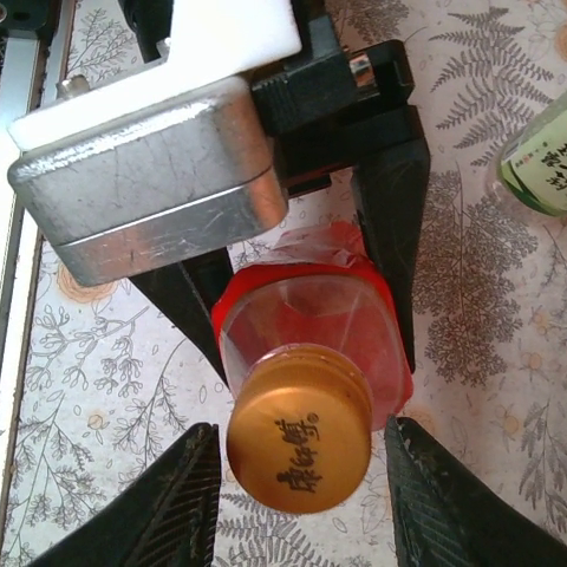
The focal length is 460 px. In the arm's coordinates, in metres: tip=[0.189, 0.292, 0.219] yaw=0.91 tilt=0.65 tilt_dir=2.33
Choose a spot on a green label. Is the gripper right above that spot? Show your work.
Green label: pixel (566, 162)
Spot straight below the gripper: (303, 441)
Gap right in the picture: about 0.162 m
Gap up in the picture: about 0.124 m
Picture right, in the arm's axes = (cos(yaw), sin(yaw)) = (cos(0.91), sin(0.91)) = (0.614, 0.790)
Picture up, in the arm's axes = (-sin(yaw), cos(yaw)) = (-0.790, 0.614)
Move = gap right * picture right + gap up * picture up = 0.162 * (0.614, 0.790) + 0.124 * (-0.790, 0.614) = (0.002, 0.204) m
New position = tip + move = (0.189, 0.292) + (0.002, 0.204) = (0.191, 0.496) m
Distance to move = sqrt(0.002^2 + 0.204^2) = 0.204 m
Lined up (within 0.02 m)? 0.204 >= 0.02, so no
